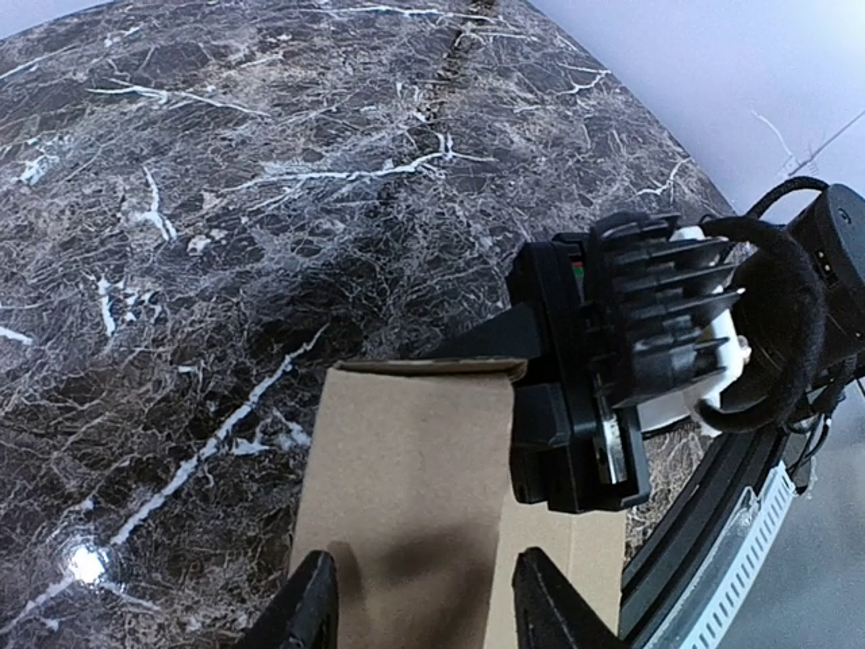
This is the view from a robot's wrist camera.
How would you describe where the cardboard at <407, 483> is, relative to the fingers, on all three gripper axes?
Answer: Left 0.006 m; up 0.006 m; forward 0.023 m.
